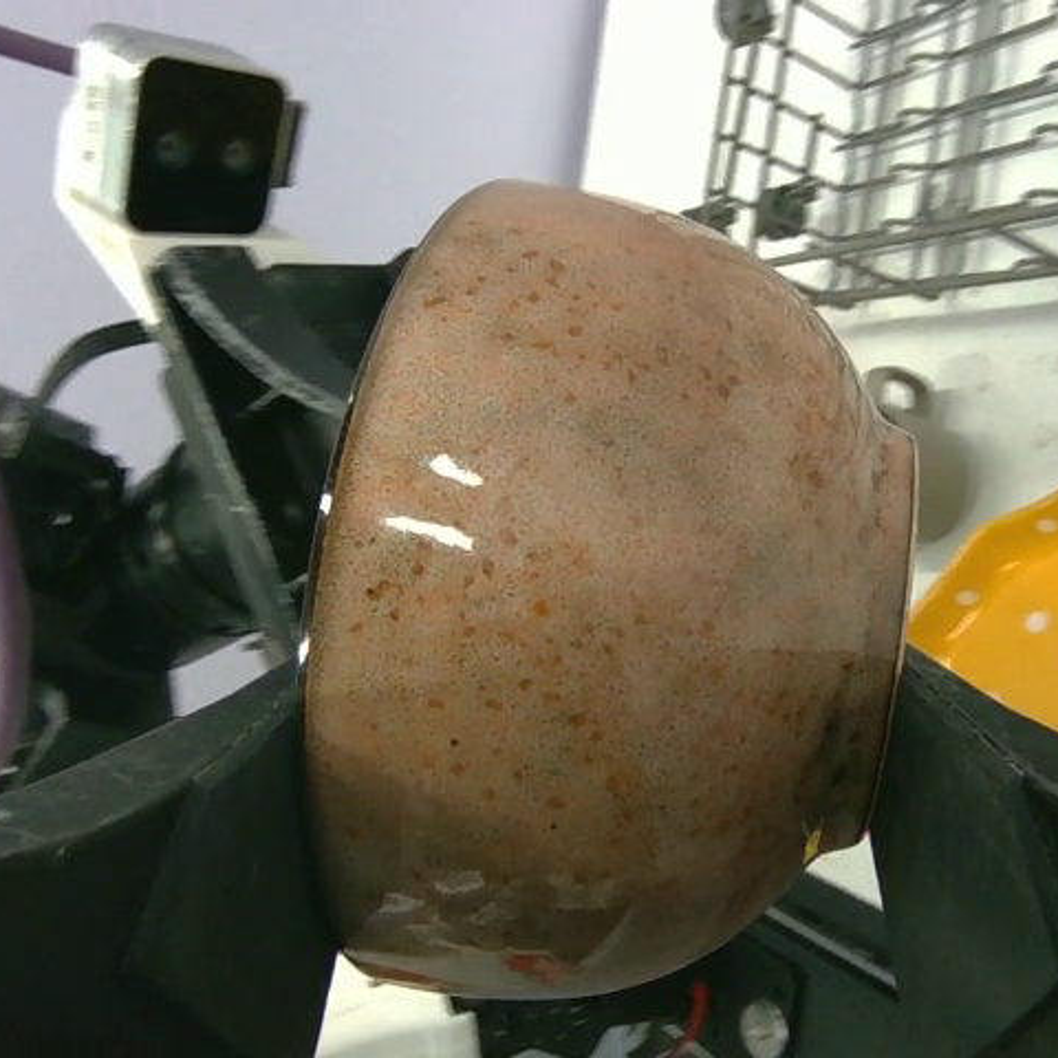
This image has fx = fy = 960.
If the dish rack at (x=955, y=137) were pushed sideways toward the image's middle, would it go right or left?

Left.

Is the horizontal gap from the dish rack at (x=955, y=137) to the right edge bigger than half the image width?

No.

